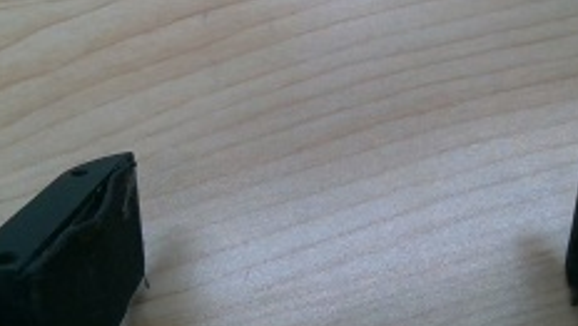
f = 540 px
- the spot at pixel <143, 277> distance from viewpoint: 4.1 inches
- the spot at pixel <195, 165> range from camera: 4.6 inches
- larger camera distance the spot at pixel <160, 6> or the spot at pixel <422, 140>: The spot at pixel <160, 6>
